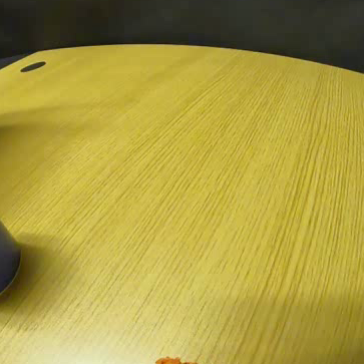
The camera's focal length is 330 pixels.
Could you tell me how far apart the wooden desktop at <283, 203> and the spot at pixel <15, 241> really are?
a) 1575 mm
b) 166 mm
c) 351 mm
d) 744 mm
b
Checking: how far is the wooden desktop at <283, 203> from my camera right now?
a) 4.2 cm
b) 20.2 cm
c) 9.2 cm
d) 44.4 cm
b
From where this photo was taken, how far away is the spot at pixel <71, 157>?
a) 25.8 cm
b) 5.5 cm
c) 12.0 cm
a
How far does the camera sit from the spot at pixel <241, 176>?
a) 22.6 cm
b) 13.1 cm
a
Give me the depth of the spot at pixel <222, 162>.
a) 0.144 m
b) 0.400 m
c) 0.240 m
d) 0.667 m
c
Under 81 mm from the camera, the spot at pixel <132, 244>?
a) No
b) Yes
a
